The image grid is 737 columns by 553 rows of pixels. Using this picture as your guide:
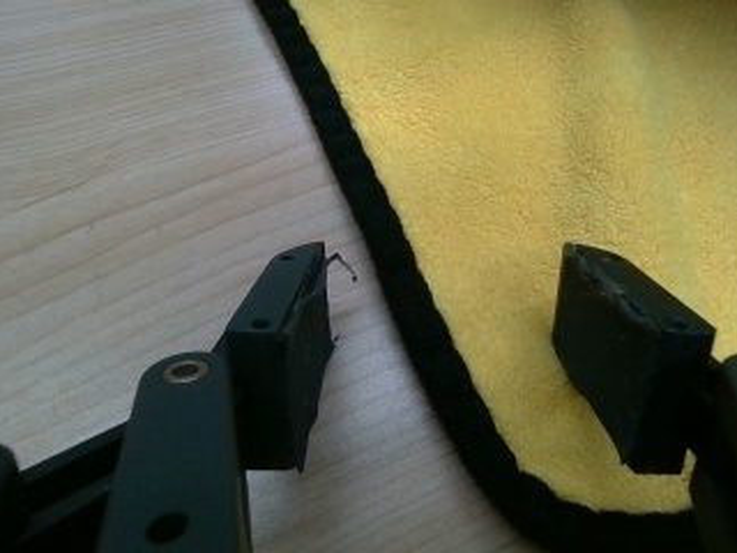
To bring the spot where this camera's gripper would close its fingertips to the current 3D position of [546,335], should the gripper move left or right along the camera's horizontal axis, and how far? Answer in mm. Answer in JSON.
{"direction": "right", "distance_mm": 24}

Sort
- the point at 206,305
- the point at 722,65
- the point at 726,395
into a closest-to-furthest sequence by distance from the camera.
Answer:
the point at 726,395, the point at 206,305, the point at 722,65

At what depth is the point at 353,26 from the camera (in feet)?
0.538

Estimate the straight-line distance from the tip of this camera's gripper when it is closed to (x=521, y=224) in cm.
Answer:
3.1

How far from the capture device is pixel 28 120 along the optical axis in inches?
5.72

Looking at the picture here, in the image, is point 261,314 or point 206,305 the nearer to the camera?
point 261,314

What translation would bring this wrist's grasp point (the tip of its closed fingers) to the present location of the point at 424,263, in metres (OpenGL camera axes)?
(-0.002, 0.005, -0.009)

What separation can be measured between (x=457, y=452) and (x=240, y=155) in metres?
0.094

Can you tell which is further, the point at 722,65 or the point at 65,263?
the point at 722,65

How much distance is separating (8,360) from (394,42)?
136 millimetres

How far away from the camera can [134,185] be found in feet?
0.437

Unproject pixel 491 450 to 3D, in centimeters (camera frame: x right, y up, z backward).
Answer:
(2.4, -3.4, -9.8)

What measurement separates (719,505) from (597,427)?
3.2 centimetres

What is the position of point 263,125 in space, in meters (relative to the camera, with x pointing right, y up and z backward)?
(-0.029, 0.043, -0.143)

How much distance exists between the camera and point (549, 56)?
6.12 inches

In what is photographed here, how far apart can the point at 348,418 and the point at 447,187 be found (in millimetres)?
64

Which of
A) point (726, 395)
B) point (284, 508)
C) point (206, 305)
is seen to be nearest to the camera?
point (726, 395)

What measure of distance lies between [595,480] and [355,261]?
68 mm

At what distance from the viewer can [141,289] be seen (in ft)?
0.389

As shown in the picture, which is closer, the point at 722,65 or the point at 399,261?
the point at 399,261

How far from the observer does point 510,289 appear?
0.381ft

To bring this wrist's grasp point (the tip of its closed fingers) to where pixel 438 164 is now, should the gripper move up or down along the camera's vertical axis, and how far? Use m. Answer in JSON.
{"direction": "up", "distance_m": 0.032}

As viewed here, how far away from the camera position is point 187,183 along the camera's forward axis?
5.24 inches

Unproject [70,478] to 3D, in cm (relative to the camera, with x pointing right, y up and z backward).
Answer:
(-3.6, -2.5, -6.2)

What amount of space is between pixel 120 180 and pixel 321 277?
0.250 ft

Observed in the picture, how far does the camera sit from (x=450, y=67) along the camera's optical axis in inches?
6.04

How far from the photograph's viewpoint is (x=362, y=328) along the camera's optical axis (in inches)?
4.42
